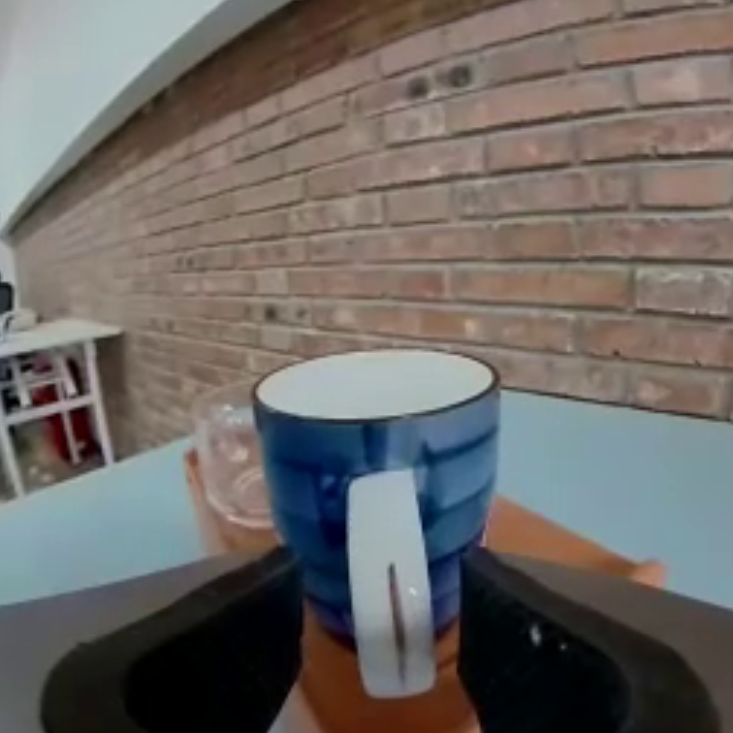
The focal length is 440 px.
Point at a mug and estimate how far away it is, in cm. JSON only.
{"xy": [379, 443], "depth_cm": 10.6}
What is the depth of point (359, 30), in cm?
63.1
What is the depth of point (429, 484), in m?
0.107
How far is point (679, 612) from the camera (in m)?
0.063
